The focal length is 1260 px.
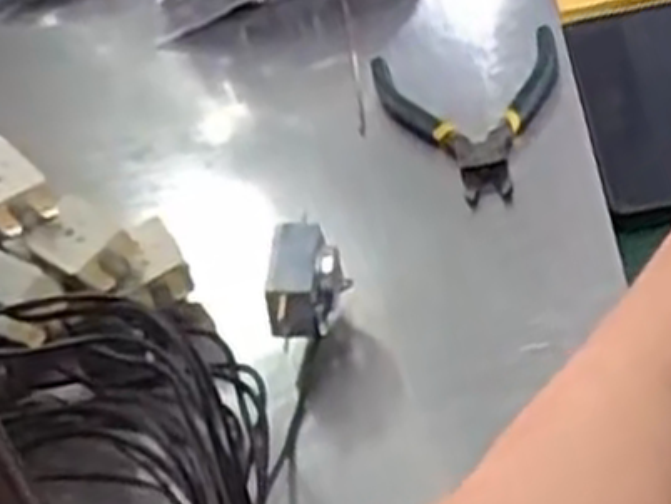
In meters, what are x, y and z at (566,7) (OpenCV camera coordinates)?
(0.125, -0.133, 0.676)

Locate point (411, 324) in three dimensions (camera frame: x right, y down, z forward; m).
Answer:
(0.030, 0.029, 0.497)

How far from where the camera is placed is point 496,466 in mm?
253

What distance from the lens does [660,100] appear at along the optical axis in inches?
26.36

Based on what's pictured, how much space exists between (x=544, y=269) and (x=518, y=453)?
26.1 centimetres

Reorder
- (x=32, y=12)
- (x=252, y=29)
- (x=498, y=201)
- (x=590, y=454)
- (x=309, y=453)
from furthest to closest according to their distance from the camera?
1. (x=32, y=12)
2. (x=252, y=29)
3. (x=498, y=201)
4. (x=309, y=453)
5. (x=590, y=454)

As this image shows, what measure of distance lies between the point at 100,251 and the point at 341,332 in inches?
3.75

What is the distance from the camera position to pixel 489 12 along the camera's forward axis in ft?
2.567

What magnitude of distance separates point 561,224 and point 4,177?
0.221 metres

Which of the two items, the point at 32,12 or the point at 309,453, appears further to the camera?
the point at 32,12

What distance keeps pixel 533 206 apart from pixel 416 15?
24.1 centimetres

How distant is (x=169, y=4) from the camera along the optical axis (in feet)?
2.365

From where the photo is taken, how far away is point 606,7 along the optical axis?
66.4 centimetres

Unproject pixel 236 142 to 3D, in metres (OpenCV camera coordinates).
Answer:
(-0.058, -0.065, 0.770)

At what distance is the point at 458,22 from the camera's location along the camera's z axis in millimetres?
771

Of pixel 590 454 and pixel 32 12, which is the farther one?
pixel 32 12

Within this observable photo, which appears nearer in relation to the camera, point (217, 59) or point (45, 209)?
point (45, 209)

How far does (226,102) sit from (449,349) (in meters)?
0.312

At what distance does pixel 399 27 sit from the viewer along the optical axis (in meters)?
0.736

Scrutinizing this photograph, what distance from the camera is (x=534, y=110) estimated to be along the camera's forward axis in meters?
0.569

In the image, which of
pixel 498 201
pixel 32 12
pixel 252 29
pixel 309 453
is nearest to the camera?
pixel 309 453

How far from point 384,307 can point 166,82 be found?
0.909 ft

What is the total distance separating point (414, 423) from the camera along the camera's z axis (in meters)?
0.465
